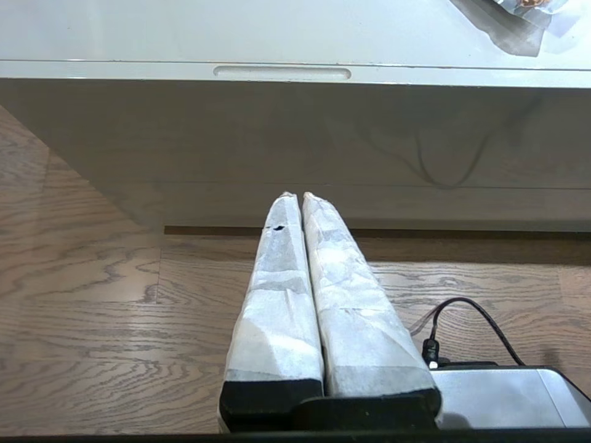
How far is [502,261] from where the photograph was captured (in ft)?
3.230

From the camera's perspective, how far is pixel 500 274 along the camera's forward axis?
97.5 cm

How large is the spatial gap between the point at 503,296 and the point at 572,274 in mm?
178

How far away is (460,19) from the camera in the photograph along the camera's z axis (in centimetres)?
39.4

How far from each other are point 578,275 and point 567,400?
1.459ft

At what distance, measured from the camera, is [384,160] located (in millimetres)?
532

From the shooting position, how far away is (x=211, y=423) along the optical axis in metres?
0.830

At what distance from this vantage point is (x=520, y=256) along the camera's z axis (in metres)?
0.992

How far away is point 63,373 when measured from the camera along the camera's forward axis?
831 millimetres

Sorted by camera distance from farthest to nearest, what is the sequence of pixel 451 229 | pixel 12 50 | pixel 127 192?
pixel 451 229 > pixel 127 192 > pixel 12 50

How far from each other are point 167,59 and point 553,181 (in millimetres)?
561

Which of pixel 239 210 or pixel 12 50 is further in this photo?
pixel 239 210

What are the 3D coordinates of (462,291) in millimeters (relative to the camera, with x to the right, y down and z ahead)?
(387, 163, 956)

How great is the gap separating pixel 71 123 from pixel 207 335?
586 millimetres

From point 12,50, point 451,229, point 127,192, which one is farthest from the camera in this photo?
point 451,229

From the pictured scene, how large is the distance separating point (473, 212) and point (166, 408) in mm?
739

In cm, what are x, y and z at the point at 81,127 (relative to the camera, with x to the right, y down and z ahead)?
(-23.8, -10.4, 42.8)

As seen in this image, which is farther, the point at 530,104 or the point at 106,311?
the point at 106,311

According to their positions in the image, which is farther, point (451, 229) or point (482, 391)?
point (451, 229)

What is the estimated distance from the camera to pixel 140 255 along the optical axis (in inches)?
36.04

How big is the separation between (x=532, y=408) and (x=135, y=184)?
2.329 ft

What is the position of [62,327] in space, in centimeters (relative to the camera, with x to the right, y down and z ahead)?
(-52.3, 23.7, 85.5)

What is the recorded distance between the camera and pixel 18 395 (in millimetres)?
814
